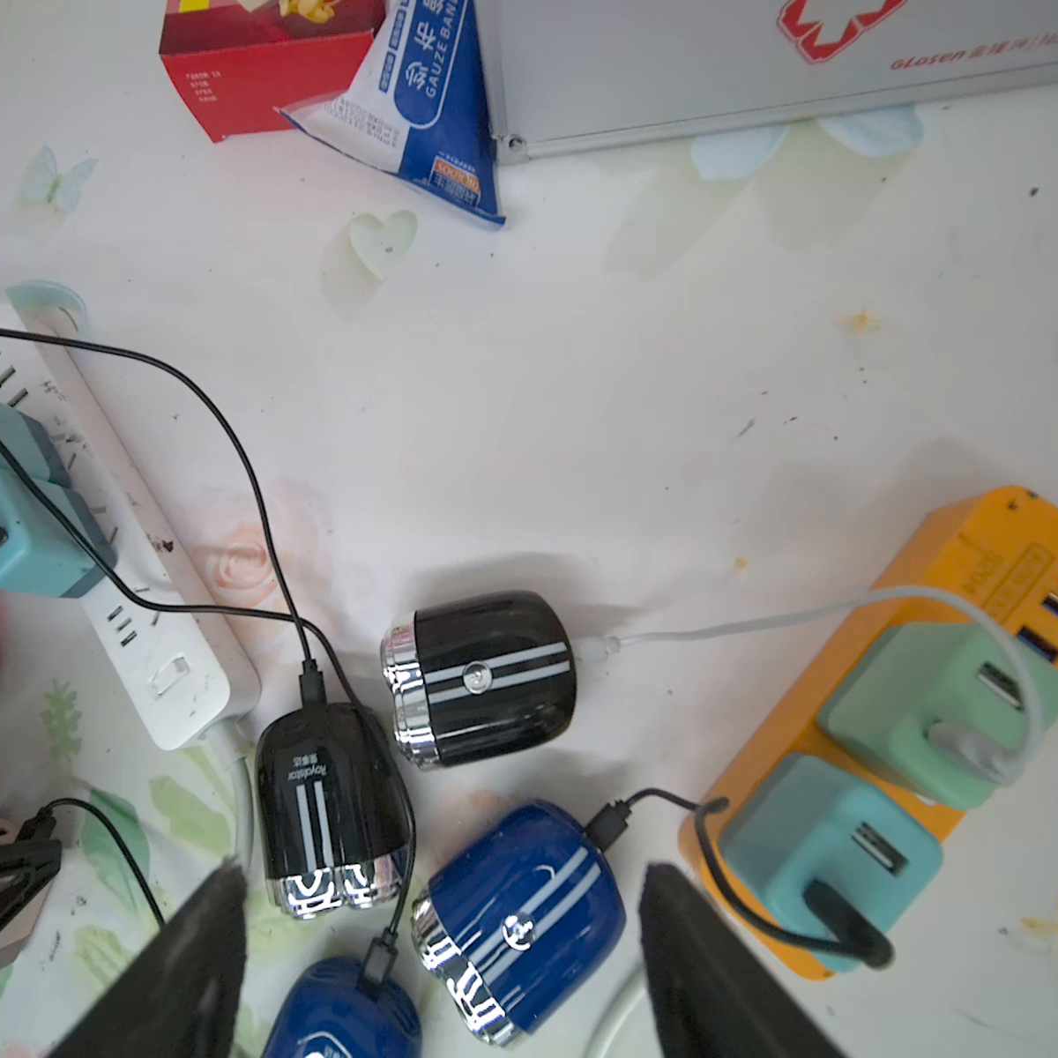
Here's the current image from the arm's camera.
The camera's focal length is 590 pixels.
The blue shaver has a depth from the camera of 8 in.
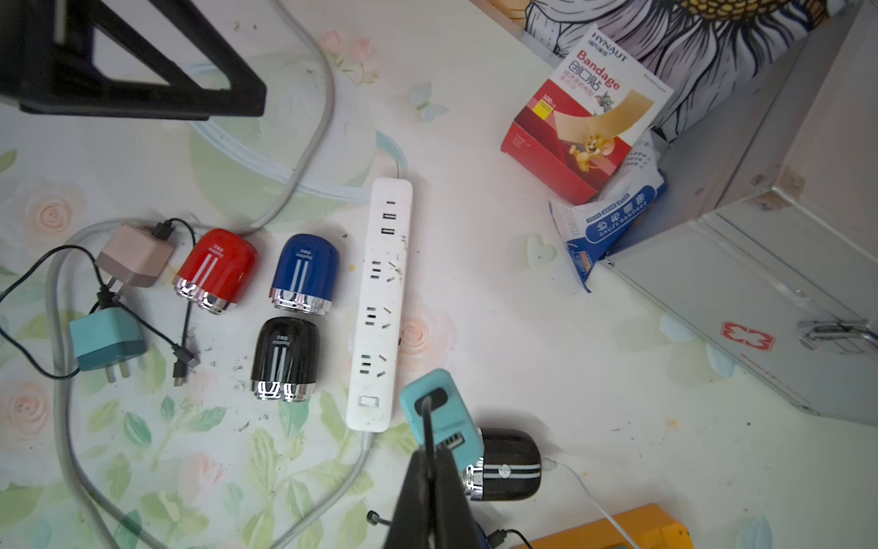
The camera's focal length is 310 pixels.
The black shaver has a depth from the camera of 11 in.
